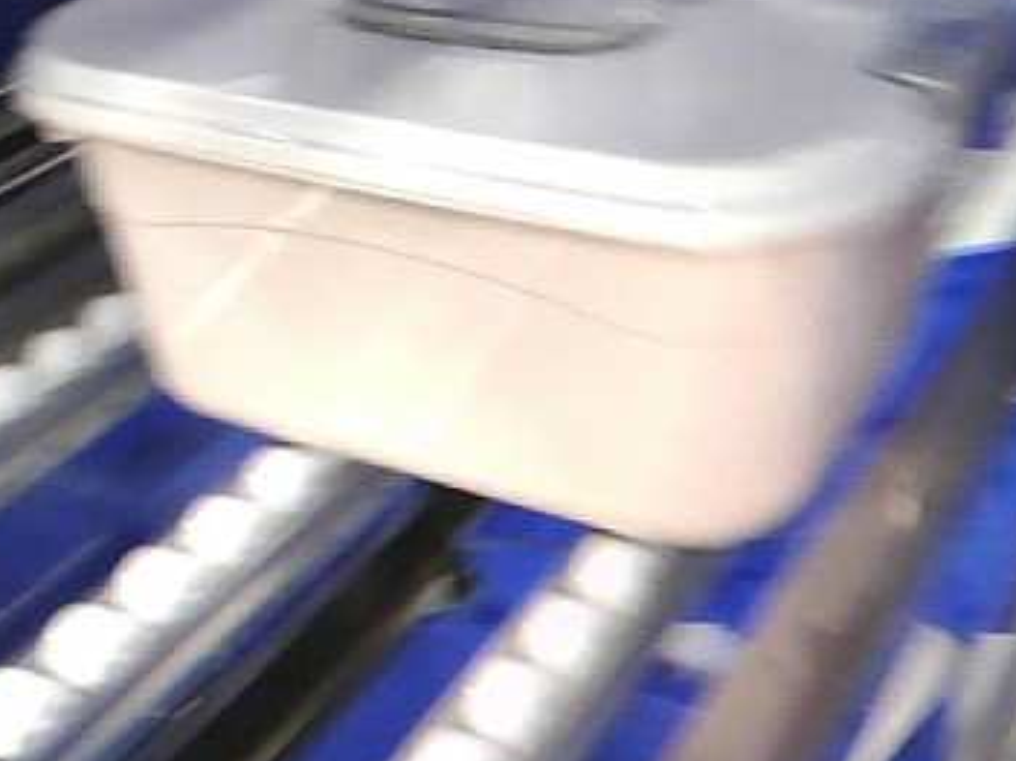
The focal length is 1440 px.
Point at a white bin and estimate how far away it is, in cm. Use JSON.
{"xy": [538, 210], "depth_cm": 40.4}
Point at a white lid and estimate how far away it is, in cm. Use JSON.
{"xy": [634, 79], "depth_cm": 43.9}
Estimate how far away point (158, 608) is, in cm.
50.9
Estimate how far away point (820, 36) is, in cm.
45.6
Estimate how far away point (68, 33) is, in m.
0.51
